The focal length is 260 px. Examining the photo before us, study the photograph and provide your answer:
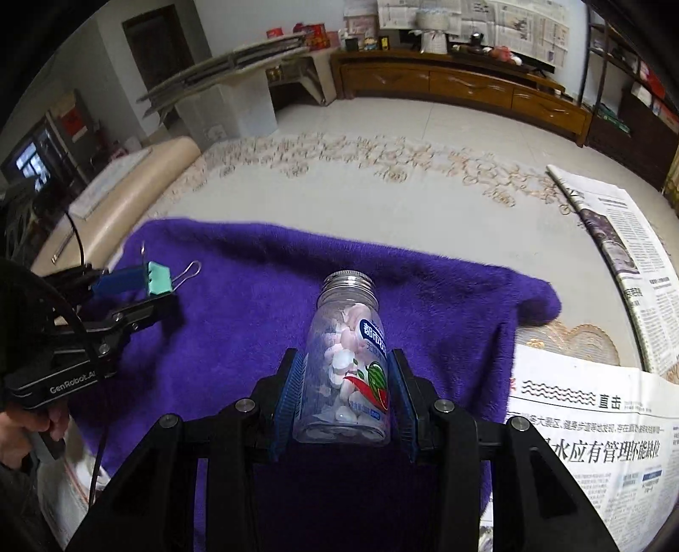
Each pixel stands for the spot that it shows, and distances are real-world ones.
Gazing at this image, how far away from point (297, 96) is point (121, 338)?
2138mm

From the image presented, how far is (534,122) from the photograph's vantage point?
1122 mm

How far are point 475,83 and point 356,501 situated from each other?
1.932m

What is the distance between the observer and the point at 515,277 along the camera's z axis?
0.117 meters

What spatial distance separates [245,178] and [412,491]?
13.45 inches

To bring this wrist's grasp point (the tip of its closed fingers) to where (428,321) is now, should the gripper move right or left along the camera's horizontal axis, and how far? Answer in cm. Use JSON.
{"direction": "right", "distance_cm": 4.7}

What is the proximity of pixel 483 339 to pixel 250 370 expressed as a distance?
0.135 m

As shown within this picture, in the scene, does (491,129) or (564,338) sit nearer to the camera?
(564,338)

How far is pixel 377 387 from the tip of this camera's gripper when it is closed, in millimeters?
40

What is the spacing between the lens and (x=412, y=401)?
7.7 cm

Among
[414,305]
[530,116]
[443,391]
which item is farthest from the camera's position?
[530,116]

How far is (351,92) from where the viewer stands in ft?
4.902

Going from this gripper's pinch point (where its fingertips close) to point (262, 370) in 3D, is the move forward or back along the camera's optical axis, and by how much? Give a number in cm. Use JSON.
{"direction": "forward", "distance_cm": 2.0}

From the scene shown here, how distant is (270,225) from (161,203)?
282 mm

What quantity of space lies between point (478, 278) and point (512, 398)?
2.99 inches

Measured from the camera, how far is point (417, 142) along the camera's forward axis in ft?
0.919

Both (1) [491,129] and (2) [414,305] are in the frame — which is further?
(1) [491,129]

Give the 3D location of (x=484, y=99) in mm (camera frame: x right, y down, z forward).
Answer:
(908, -1241, 1177)

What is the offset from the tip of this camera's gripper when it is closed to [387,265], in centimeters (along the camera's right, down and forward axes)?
(2.3, -5.1, 1.7)

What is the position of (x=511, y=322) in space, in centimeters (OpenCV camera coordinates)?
(8.2, 1.6, 10.9)

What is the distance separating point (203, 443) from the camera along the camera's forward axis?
0.060 metres

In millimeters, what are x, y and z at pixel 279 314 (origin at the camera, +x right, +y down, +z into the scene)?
(-44, 16, 170)

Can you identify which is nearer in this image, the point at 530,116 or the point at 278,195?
the point at 278,195

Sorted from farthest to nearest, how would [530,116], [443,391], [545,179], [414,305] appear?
[530,116] > [545,179] > [414,305] > [443,391]

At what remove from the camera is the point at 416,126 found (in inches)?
46.14

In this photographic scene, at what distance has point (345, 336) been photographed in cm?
10.1

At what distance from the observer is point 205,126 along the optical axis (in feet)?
3.791
